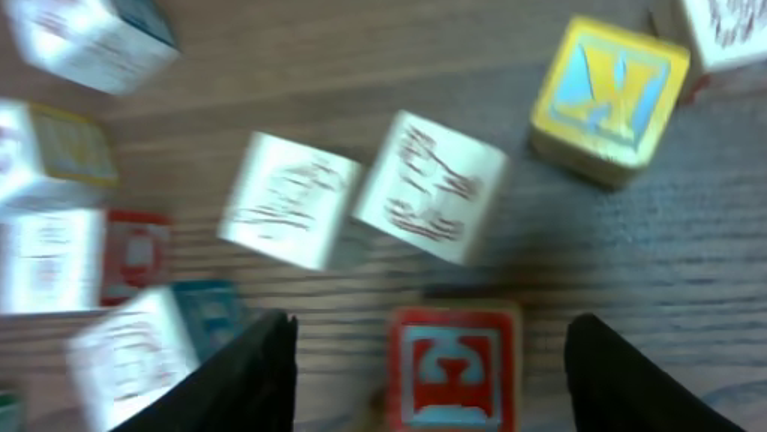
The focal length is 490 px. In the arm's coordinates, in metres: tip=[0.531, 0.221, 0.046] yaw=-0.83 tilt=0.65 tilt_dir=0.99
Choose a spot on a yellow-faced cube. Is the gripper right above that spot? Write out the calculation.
Yellow-faced cube: pixel (611, 98)
Going straight down, the gripper lands at: (458, 325)
Gap right in the image: about 0.037 m
Gap up in the image: about 0.053 m
Image right, in the arm's axes = (cos(yaw), sin(yaw)) = (cos(-0.83), sin(-0.83)) = (0.675, -0.738)
Image up, in the arm's axes = (-sin(yaw), cos(yaw)) = (0.738, 0.675)
Move = gap right * image right + gap up * image up = 0.037 * (0.675, -0.738) + 0.053 * (0.738, 0.675) = (0.064, 0.008) m
Target = tip + move = (0.531, 0.221) + (0.064, 0.008) = (0.595, 0.229) m
Length of the move = sqrt(0.064^2 + 0.008^2) = 0.064 m
Lined up (within 0.02 m)? 0.064 >= 0.02, so no
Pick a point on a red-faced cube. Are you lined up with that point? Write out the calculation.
Red-faced cube: pixel (453, 371)
Going straight down, the gripper lands at: (458, 325)
Gap right in the image: about -0.001 m
Gap up in the image: about -0.010 m
Image right, in the arm's axes = (cos(yaw), sin(yaw)) = (cos(-0.83), sin(-0.83)) = (0.675, -0.738)
Image up, in the arm's axes = (-sin(yaw), cos(yaw)) = (0.738, 0.675)
Move = gap right * image right + gap up * image up = -0.001 * (0.675, -0.738) + (-0.010) * (0.738, 0.675) = (-0.008, -0.006) m
Target = tip + move = (0.531, 0.221) + (-0.008, -0.006) = (0.523, 0.215) m
Length of the move = sqrt((-0.008)^2 + (-0.006)^2) = 0.010 m
Lined up (within 0.02 m)? 0.010 < 0.02, so yes
